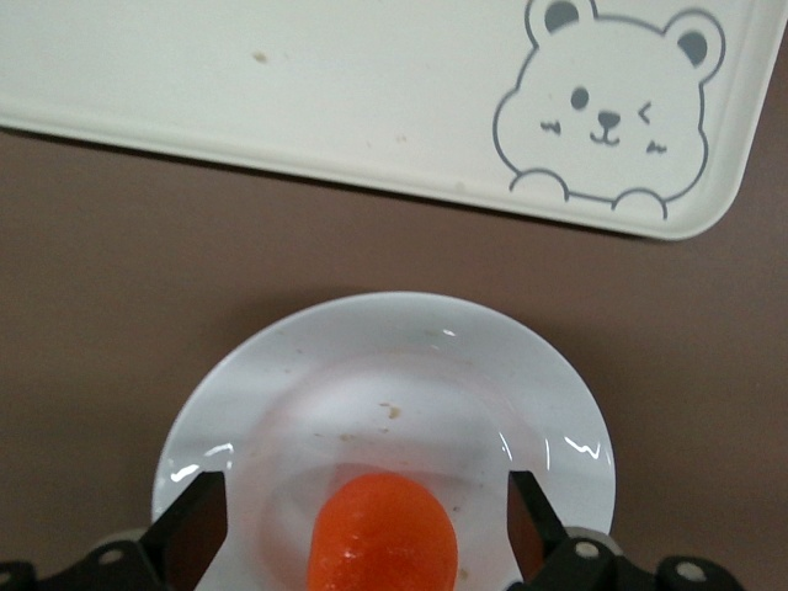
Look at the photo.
gripper centering move for the plate at (x=431, y=388)	Right: 0.027 m, then up: 0.010 m
the orange side-to-side offset from the fingertips	Right: 0.005 m
the cream rectangular bear-print tray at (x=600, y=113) range from camera	0.235 m
claw alignment to the cream rectangular bear-print tray	Right: 0.111 m, then up: 0.148 m
in-hand camera vertical offset from the tool axis to the orange	Down: 0.035 m
the plate at (x=431, y=388) forward separation from the gripper tips along the approach axis	0.082 m
